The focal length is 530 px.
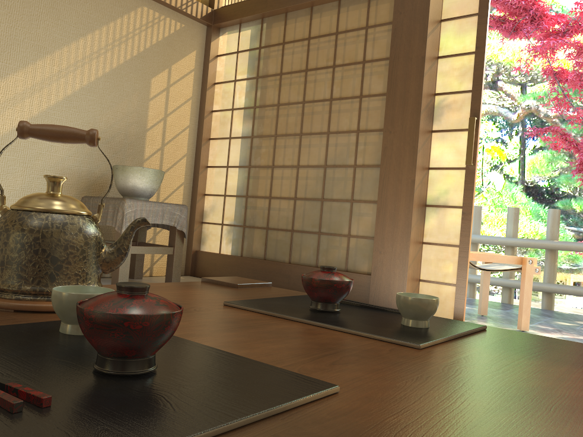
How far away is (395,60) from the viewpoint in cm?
351

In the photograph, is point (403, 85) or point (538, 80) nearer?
point (403, 85)

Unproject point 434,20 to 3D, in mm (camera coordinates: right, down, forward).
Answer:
(937, -1299, 3456)

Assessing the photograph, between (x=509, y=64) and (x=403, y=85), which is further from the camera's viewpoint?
(x=509, y=64)

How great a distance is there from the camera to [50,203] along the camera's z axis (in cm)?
83

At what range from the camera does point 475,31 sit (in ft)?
11.2

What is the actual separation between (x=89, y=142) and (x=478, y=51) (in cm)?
307

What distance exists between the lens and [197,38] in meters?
4.61

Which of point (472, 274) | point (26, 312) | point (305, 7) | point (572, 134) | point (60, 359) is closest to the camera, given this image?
point (60, 359)

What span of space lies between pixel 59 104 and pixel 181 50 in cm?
124

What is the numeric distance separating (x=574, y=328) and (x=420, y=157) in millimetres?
2092

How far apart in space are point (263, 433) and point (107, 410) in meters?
0.12

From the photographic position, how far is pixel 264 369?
55cm

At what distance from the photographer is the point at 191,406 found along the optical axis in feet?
1.40

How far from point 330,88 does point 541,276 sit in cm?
626

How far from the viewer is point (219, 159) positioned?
4.61m

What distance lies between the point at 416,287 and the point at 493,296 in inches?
168

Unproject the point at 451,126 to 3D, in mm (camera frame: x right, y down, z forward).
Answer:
(1047, -607, 3458)

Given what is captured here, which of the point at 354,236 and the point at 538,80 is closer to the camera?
the point at 354,236

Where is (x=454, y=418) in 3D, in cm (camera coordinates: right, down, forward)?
(15, 18, 48)

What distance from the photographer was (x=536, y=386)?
612mm

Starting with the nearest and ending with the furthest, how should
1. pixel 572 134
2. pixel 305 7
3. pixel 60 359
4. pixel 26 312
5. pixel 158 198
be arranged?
pixel 60 359
pixel 26 312
pixel 305 7
pixel 158 198
pixel 572 134

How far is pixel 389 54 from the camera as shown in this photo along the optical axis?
3649mm
